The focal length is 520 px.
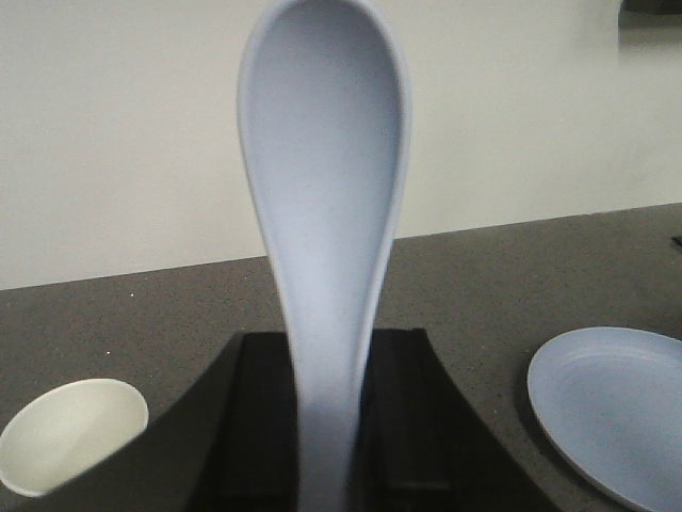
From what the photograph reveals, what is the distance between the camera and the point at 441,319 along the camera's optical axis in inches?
24.48

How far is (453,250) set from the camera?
2.493ft

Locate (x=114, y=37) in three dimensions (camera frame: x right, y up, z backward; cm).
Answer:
(-23.5, 21.5, -58.0)

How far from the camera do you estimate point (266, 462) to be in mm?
74

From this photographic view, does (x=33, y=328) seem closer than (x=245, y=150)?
No

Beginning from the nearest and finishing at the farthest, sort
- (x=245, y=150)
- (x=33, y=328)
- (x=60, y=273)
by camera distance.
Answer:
(x=245, y=150), (x=33, y=328), (x=60, y=273)

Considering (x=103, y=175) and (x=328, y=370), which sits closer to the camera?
(x=328, y=370)

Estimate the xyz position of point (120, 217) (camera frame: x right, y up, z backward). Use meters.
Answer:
(-0.266, 0.021, -0.675)

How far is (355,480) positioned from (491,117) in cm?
71.0

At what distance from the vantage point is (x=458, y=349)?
57.4cm

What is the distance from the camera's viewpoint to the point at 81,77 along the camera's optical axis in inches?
23.23

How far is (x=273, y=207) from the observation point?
4.50 inches

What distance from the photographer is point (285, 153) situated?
0.381 feet

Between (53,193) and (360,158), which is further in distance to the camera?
(53,193)

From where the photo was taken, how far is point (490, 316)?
2.057 feet

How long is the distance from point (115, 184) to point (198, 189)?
0.099m

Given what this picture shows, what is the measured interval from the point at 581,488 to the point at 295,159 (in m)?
0.436

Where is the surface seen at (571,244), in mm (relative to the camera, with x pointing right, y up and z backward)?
(355, -16, -772)

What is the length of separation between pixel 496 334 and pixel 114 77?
0.520m

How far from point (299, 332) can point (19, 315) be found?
64.8 cm

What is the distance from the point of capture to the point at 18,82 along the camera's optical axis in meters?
0.577

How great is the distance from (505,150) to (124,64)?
20.49 inches

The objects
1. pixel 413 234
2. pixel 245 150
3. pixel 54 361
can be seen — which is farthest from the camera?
pixel 413 234
